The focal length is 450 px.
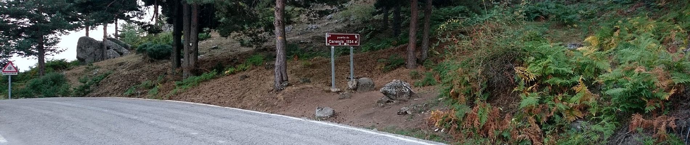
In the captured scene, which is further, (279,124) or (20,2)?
(20,2)

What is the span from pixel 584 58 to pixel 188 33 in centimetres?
1702

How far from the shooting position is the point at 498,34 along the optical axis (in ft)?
25.6

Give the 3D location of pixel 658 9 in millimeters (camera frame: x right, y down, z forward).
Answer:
(10221, -2051, 14594)

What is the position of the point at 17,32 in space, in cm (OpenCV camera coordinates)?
(-2022, -250, 2766)

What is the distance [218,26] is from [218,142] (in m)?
14.7

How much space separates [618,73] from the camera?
245 inches

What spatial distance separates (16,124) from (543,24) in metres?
16.6

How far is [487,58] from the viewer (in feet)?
25.6

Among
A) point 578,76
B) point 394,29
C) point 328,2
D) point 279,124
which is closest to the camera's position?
point 578,76

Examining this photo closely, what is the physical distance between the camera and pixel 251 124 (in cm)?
950

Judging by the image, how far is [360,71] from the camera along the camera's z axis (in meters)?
17.4

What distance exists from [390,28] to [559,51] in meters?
19.7

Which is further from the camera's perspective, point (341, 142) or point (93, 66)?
point (93, 66)

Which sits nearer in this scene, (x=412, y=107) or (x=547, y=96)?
(x=547, y=96)

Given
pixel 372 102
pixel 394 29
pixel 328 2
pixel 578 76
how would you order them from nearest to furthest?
pixel 578 76, pixel 372 102, pixel 328 2, pixel 394 29

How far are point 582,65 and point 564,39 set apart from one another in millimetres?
9173

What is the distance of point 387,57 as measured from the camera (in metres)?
18.6

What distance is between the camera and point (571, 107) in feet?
21.6

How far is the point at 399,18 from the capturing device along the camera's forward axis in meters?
24.0

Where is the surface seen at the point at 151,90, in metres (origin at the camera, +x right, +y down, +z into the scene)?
(-8.38, 0.80, 19.45)

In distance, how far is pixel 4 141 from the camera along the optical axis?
302 inches

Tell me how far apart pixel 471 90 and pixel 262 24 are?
14.2 metres
